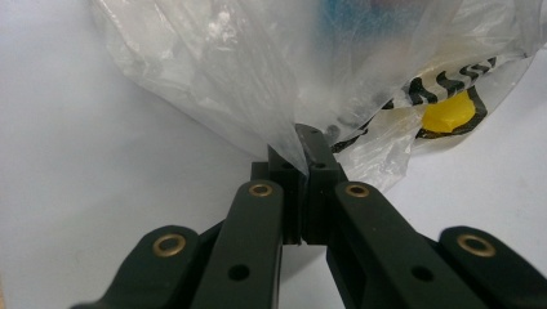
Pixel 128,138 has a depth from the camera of 11.0 centimeters.
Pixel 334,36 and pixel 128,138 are 10.9 centimeters apart.
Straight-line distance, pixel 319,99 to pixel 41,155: 11.2 centimeters.
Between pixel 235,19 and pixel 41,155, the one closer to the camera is pixel 41,155.
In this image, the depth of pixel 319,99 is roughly 12.8 centimeters.
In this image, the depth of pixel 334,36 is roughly 14.3 centimeters.
